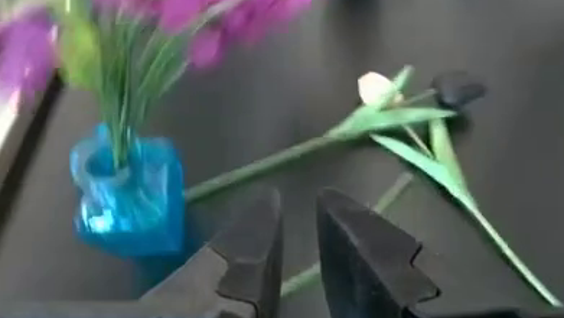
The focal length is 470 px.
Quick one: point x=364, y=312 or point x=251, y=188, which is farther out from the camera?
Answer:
Point x=251, y=188
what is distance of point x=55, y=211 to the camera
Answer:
16.5 inches
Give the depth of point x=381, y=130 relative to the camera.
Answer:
17.7 inches
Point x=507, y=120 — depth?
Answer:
17.8 inches
